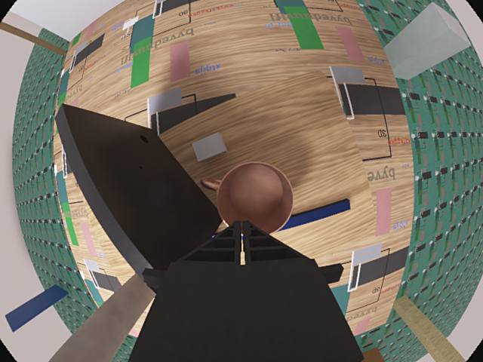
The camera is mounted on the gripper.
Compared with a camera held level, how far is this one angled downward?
83 degrees
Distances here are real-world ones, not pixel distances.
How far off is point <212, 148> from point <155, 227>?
16.8 cm
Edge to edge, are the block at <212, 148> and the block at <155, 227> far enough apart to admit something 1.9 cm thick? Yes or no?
Yes
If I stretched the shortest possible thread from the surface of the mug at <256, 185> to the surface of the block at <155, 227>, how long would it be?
2.4 cm
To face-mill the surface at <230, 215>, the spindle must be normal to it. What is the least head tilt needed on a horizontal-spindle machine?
1 degree
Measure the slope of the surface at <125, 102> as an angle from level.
0 degrees
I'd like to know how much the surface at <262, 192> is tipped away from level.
0 degrees
